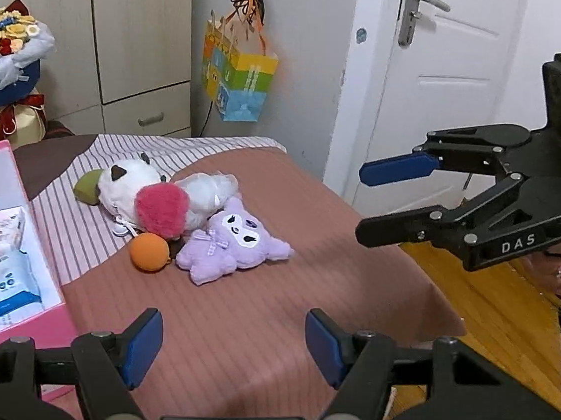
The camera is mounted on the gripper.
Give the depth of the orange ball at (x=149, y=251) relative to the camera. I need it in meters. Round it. 0.38 meters or so.
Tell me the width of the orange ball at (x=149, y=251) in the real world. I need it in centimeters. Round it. That'd be about 4 centimeters.
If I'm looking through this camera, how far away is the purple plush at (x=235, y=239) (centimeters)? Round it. 39 centimeters or so.
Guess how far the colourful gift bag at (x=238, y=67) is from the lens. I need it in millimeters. The camera is 833 millimeters from the colourful gift bag at (x=238, y=67).
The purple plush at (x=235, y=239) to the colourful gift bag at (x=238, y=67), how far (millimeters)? Roughly 597 millimeters.
